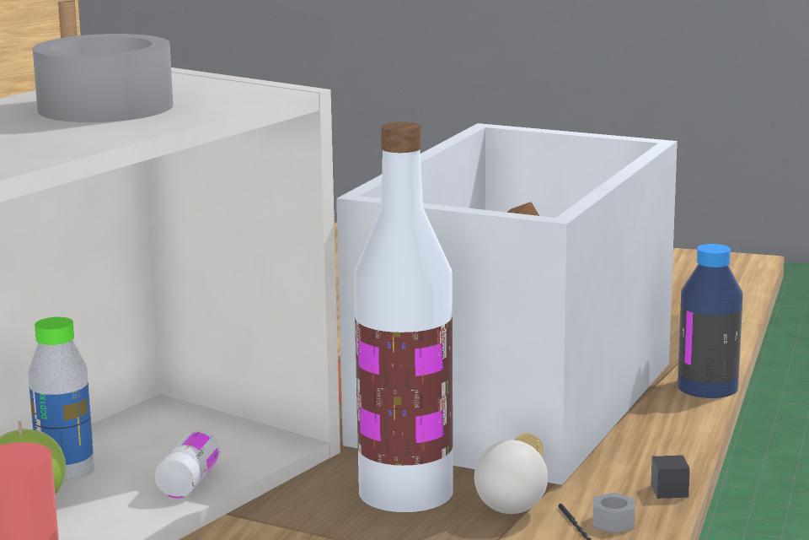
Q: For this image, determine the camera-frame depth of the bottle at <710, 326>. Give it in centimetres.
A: 154cm.
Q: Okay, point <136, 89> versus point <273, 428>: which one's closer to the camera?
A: Point <136, 89>.
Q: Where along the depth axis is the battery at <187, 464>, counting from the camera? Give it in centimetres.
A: 132cm.
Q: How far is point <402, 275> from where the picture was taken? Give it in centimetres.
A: 128cm.
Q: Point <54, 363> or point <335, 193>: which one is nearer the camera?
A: Point <54, 363>.
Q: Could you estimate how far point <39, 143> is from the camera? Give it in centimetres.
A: 119cm.
